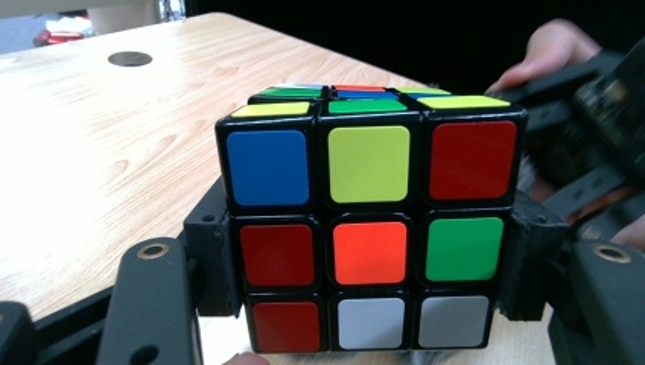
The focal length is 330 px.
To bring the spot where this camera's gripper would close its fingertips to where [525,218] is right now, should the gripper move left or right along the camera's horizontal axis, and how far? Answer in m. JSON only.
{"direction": "right", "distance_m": 0.035}

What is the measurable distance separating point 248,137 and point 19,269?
0.204 metres

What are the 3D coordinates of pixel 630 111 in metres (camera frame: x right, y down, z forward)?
(0.130, -0.030, 0.139)

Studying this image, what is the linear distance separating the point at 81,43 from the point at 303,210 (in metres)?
0.489

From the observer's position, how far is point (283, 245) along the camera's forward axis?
77 mm

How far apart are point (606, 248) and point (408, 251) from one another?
39 millimetres

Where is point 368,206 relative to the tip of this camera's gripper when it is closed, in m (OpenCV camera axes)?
(0.001, 0.003, -0.038)

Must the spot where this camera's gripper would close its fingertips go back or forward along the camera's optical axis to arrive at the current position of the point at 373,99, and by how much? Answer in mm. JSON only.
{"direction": "back", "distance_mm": 28}

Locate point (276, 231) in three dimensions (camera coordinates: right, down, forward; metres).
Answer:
(-0.011, 0.011, 0.076)

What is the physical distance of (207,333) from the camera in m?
0.177

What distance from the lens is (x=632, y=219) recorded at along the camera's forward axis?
13.3 cm

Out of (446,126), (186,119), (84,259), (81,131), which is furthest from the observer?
(186,119)

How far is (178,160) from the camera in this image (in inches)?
10.98

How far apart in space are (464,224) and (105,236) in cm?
22.2

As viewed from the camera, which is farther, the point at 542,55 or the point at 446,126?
the point at 542,55

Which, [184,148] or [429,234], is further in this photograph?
[184,148]

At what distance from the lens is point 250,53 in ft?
1.565

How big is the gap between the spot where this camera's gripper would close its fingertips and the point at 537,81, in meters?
0.112

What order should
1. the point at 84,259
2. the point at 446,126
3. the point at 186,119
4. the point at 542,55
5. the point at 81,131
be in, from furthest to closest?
the point at 186,119 > the point at 81,131 > the point at 84,259 > the point at 542,55 > the point at 446,126

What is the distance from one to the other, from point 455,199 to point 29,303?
0.718 ft

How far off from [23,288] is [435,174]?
0.225 metres

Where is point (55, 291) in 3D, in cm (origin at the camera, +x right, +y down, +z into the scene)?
(-14.7, 6.0, 18.1)

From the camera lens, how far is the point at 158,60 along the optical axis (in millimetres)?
415

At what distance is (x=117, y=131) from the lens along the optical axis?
0.294 m

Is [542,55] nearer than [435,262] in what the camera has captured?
No

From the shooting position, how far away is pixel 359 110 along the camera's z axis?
0.233ft

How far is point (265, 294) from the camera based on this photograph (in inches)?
3.22
